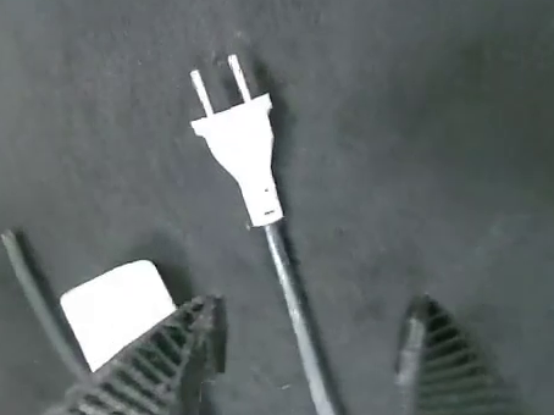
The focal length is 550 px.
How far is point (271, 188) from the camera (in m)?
0.172
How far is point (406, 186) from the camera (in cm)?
16.3
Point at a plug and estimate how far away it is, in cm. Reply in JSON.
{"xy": [238, 132], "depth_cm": 16.6}
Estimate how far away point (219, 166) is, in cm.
18.2
